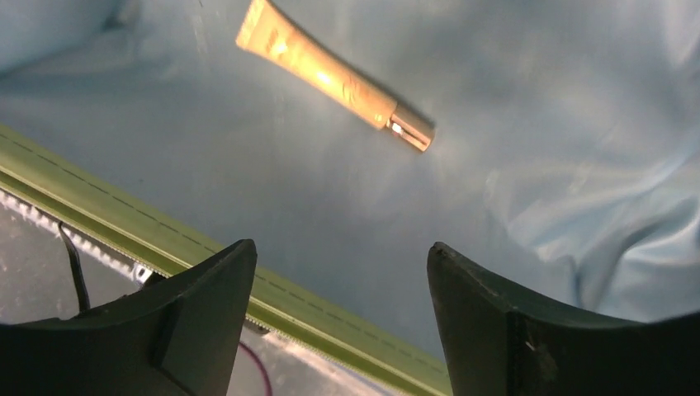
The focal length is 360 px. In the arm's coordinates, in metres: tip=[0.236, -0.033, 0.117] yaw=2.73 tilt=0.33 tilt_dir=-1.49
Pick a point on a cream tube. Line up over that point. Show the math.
Cream tube: at (271, 37)
Where the gripper would land: (363, 152)
Error right in the image ≈ -0.053 m
Error up in the image ≈ 0.065 m
Image right, in the arm's axes = (cos(yaw), sin(yaw)) = (cos(2.73), sin(2.73)) = (-0.916, 0.400)
Image up, in the arm's axes = (-sin(yaw), cos(yaw)) = (-0.400, -0.916)
Move = error right × image right + error up × image up = -0.053 × (-0.916, 0.400) + 0.065 × (-0.400, -0.916) = (0.023, -0.081) m
Target = tip + move = (0.236, -0.033) + (0.023, -0.081) = (0.259, -0.114) m
Length of the move = √(0.023² + (-0.081)²) = 0.084 m
Lined up before moving (within 0.02 m)? 0.084 ≥ 0.02, so no
